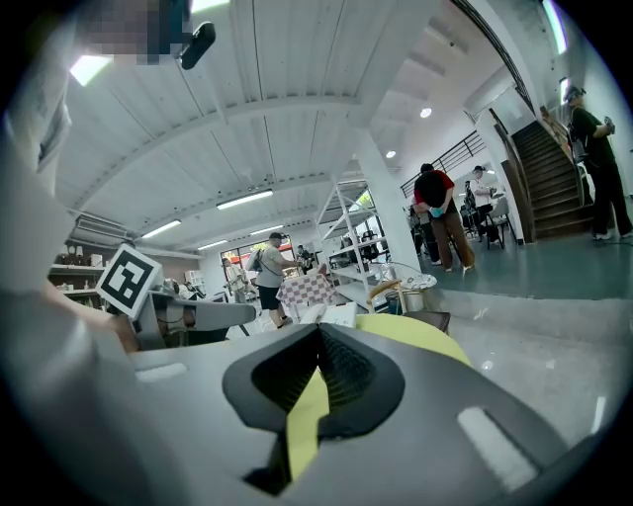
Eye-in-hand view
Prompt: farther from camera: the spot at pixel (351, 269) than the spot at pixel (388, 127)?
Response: no

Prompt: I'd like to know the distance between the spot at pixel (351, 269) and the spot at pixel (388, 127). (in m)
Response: 5.78 meters

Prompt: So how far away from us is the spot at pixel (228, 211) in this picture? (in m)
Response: 3.66 meters

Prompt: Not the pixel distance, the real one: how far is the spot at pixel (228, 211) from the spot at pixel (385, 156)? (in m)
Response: 6.94 meters

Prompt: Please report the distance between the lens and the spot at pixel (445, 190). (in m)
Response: 1.58 meters

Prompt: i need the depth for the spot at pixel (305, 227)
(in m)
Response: 5.23 meters

